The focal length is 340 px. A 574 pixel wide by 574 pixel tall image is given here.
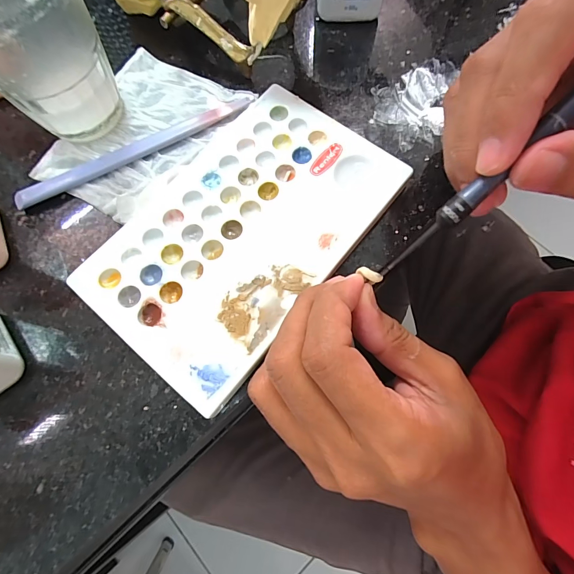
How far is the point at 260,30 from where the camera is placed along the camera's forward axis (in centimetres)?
17.3

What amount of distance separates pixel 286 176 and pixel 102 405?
14.0 centimetres

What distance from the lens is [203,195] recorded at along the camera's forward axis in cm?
17.5

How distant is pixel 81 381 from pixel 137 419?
32 mm

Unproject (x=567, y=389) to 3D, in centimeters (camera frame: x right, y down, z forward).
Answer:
(22.0, 8.1, 26.8)

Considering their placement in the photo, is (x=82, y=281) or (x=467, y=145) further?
(x=82, y=281)

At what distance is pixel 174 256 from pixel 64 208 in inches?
2.83

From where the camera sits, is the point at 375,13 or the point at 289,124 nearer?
the point at 289,124

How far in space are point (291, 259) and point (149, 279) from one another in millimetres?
69

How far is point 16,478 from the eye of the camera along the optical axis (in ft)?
0.474

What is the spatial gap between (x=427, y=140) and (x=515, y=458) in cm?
26.3

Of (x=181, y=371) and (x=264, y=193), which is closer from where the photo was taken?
(x=181, y=371)

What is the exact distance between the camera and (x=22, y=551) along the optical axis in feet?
0.447

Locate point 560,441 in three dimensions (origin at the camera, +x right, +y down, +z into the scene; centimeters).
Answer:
(21.0, 11.9, 26.3)

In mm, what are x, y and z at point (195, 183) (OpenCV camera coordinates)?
(-47, -53, 176)

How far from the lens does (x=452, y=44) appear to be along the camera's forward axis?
8.41 inches

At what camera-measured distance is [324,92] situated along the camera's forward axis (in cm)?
20.5

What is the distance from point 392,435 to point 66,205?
0.193m

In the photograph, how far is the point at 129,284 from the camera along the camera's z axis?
0.159 m

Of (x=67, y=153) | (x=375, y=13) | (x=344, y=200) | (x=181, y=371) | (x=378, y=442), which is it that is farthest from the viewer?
(x=375, y=13)

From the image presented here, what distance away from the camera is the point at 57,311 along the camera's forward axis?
0.167m

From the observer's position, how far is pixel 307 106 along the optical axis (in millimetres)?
188

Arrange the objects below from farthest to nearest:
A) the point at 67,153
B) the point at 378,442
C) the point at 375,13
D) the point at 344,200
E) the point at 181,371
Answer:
1. the point at 375,13
2. the point at 67,153
3. the point at 344,200
4. the point at 181,371
5. the point at 378,442
